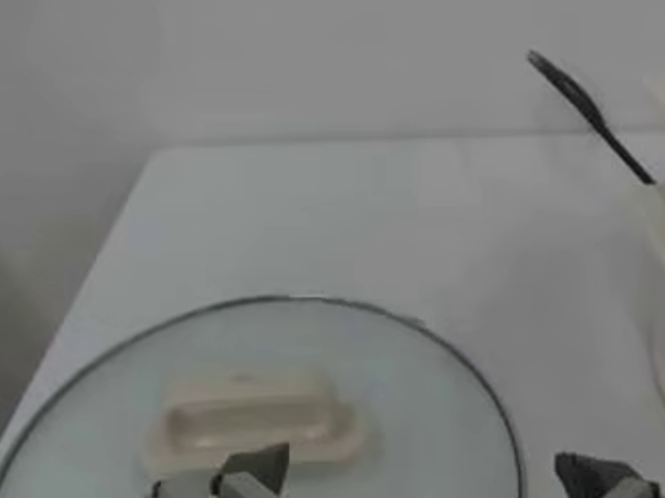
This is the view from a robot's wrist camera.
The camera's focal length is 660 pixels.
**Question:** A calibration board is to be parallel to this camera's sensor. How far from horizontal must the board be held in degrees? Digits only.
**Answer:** 55

